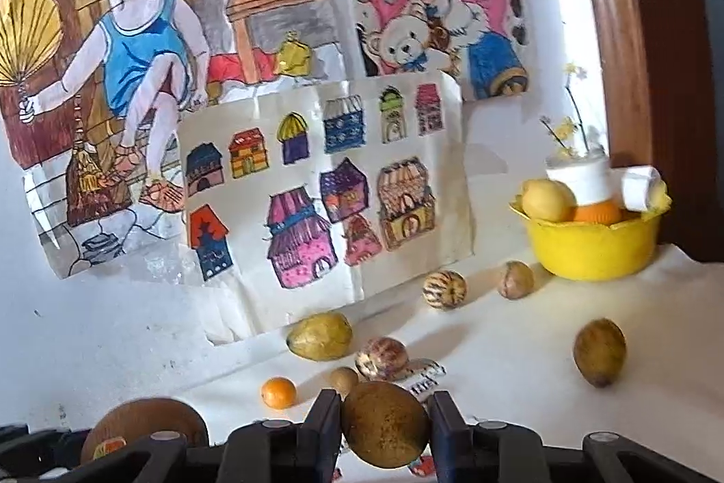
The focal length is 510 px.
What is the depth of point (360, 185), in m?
0.589
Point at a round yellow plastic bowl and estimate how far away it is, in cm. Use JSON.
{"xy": [593, 243], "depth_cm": 56.4}
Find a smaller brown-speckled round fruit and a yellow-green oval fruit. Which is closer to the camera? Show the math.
Smaller brown-speckled round fruit: at (385, 425), depth ~ 13.1 cm
Yellow-green oval fruit: at (318, 334), depth ~ 55.3 cm
Comparison: 13.1 < 55.3
Answer: smaller brown-speckled round fruit
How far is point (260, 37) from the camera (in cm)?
48.8
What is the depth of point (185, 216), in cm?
50.2
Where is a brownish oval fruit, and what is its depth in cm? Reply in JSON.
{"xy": [600, 351], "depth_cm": 43.3}
